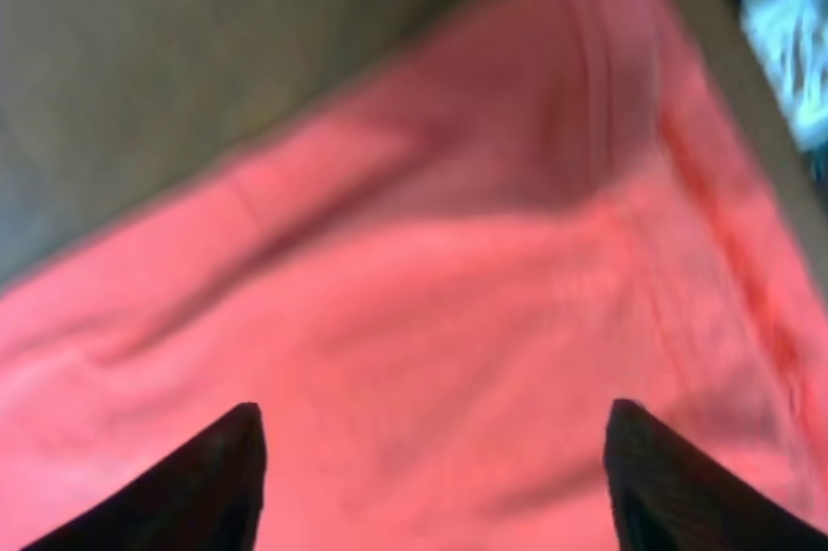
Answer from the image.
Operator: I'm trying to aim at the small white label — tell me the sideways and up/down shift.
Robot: 3.5 in right; 2.5 in up
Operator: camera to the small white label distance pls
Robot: 5.2 in
